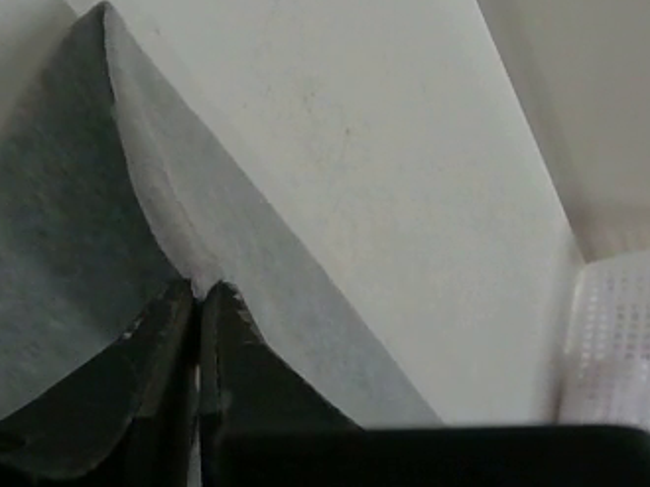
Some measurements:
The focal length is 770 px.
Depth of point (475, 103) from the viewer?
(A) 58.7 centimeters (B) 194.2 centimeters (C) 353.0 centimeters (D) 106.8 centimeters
(A)
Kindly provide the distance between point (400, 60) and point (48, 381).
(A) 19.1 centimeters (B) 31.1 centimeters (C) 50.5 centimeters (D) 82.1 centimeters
(B)
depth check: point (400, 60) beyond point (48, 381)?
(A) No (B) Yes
(B)
